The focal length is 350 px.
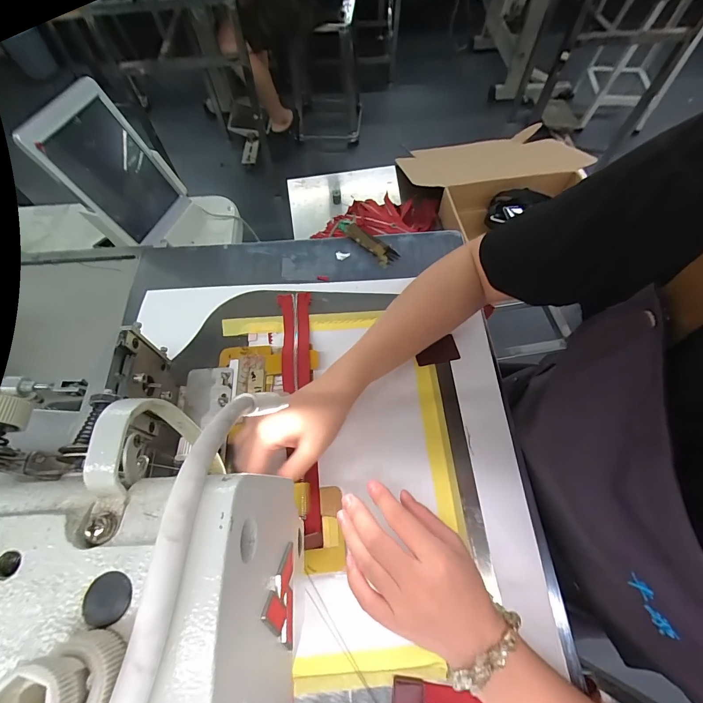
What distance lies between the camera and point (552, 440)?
0.306 metres

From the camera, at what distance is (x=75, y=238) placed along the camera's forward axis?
0.683m

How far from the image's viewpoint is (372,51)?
2.215 metres

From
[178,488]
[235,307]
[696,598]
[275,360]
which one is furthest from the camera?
[235,307]

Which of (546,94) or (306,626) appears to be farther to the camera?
(546,94)

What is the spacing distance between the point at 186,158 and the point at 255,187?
0.314 metres

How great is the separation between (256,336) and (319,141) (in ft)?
6.169

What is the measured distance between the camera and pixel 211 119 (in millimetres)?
1879

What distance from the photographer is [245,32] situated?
4.287 feet

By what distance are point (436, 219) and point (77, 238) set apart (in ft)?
2.584

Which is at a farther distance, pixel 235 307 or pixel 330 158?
pixel 330 158

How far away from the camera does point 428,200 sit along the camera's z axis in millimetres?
902

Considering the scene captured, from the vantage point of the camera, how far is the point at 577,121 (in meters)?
2.156

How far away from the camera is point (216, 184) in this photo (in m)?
1.615

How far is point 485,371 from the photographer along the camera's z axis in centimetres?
41.1

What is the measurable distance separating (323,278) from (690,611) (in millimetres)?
436

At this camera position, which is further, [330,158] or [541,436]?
[330,158]

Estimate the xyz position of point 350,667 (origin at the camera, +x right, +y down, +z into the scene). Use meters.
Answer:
(-0.001, 0.263, 0.288)

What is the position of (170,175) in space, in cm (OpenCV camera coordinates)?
(-31.6, -30.9, 61.2)

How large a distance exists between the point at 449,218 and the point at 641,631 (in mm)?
820

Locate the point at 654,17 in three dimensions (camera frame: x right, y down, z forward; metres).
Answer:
(1.533, -1.689, 1.786)

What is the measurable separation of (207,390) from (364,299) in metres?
0.221

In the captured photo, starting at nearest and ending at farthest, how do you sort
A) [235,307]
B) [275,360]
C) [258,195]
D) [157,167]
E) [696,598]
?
1. [696,598]
2. [275,360]
3. [235,307]
4. [157,167]
5. [258,195]
